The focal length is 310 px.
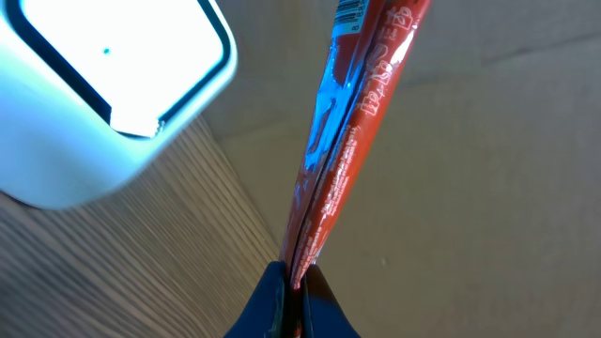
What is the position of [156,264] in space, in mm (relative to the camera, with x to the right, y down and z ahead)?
(-95, 65, 204)

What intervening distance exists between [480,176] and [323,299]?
0.234 m

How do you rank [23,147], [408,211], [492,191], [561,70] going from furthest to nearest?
[408,211]
[492,191]
[561,70]
[23,147]

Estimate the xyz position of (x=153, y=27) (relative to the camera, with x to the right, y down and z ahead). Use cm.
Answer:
(-6.6, -6.4, 13.8)

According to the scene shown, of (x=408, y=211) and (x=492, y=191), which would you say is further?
(x=408, y=211)

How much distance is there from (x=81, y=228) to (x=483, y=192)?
11.53 inches

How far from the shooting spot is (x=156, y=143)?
0.470 ft

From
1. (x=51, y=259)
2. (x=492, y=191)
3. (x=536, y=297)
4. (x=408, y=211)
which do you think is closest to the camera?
(x=51, y=259)

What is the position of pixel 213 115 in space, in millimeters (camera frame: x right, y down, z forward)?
(-77, -49, 280)

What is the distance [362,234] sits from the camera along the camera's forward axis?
31.9 centimetres

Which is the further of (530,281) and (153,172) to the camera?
(530,281)

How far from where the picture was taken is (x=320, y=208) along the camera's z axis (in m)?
0.079

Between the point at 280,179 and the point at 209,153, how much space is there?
73 millimetres

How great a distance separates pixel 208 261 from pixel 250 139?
113mm

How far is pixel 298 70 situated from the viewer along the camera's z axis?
23.9 centimetres

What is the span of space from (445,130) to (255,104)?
15.7 centimetres

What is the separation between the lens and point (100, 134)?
0.409 ft

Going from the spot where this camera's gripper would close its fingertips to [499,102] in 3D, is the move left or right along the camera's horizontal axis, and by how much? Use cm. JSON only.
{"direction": "right", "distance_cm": 14.4}

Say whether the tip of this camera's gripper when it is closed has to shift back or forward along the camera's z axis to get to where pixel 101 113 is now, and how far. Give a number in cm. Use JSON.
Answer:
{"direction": "forward", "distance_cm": 2.9}

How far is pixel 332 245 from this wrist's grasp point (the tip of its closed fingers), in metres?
0.254

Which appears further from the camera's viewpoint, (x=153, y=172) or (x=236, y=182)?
(x=236, y=182)

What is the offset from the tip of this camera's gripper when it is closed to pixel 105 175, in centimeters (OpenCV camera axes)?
(-8.3, -3.2, 3.7)

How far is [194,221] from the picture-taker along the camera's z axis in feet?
0.793

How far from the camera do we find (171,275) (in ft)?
0.697

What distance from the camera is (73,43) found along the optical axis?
0.115m

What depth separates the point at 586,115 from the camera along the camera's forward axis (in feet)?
0.678
